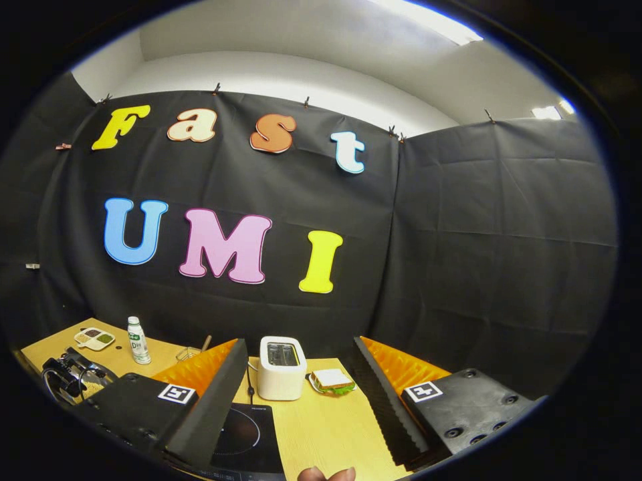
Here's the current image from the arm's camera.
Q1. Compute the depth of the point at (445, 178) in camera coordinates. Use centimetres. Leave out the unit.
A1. 101.5

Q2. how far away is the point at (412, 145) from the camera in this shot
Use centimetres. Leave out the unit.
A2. 123.7

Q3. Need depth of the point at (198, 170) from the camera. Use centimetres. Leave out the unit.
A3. 80.8

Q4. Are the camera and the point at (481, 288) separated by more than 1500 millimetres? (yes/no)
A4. no

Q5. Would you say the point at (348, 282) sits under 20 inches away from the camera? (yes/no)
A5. no

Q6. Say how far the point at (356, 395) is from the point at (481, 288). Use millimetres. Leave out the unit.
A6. 714

